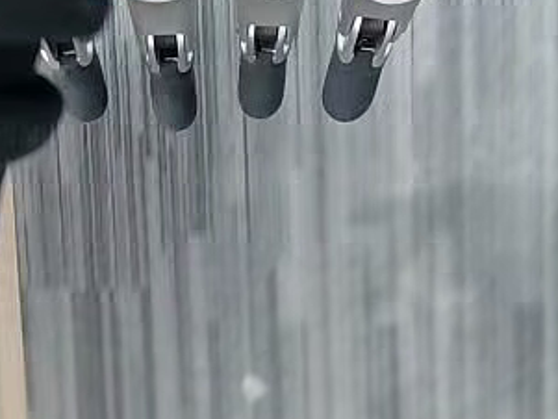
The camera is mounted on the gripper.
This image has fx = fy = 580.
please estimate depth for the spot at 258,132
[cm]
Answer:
Looks like 66.7 centimeters.
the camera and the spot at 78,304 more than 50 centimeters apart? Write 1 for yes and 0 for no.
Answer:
1
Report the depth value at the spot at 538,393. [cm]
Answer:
Its depth is about 60.2 centimeters.
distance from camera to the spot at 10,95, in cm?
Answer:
It's about 6.0 centimeters away.
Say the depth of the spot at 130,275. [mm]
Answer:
Somewhere near 713 millimeters.
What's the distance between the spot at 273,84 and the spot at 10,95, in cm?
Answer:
About 12.7 centimeters apart.
